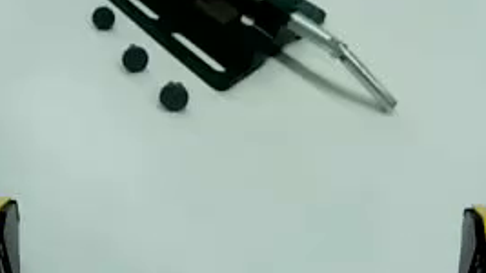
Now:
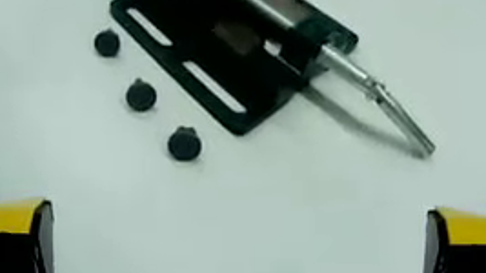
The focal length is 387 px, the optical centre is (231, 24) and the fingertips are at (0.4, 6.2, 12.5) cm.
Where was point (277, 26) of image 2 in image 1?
out of view
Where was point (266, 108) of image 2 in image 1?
[244, 69]
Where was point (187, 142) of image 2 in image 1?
[176, 94]
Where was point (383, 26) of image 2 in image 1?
[354, 9]
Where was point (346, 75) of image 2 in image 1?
[313, 38]
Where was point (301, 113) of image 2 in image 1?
[275, 74]
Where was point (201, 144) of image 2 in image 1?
[188, 96]
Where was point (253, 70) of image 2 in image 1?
[232, 37]
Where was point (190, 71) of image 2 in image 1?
[177, 40]
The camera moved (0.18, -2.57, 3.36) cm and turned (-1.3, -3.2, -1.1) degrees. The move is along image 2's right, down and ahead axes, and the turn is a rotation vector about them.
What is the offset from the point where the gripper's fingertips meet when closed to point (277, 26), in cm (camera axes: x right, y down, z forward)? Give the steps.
Same point in image 1: out of view, so can't triangulate
Depth ≈ 25.0 cm
Right of the camera = (x - centre x) * depth / focal length = (277 - 231) * 25.0 / 387 = 3.0 cm
Down from the camera = (y - centre y) * depth / focal length = (26 - 24) * 25.0 / 387 = 0.1 cm
From the fingertips = (right, down, depth) - fingertips = (3.0, 0.1, 25.0) - (0.4, 6.2, 12.5) = (2.6, -6.1, 12.5) cm
Between the fingers? no
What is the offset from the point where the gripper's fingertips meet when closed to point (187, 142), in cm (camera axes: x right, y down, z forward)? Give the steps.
Same point in image 1: (176, 94)
Lens distortion: small
Without the rotation = (176, 94) rotated by (1.3, 3.2, 1.1) degrees = (197, 84)
Shift in y = 84 - 142 = -58 px
Pixels from centre = 84 - 24 = 60 px
Depth = (focal length * move down - pixels from centre * move ahead) / shift = (387 * (-2.57) - 60 * 3.36) / (-58) = (-994.59 - 201.6) / (-58) = -1196.19 / (-58) = 20.6 cm
Right of the camera ≈ -2.4 cm
Down from the camera ≈ 6.5 cm
From the fingertips = (right, down, depth) - fingertips = (-2.4, 6.5, 20.6) - (0.4, 6.2, 12.5) = (-2.8, 0.3, 8.1) cm
Between the fingers? no
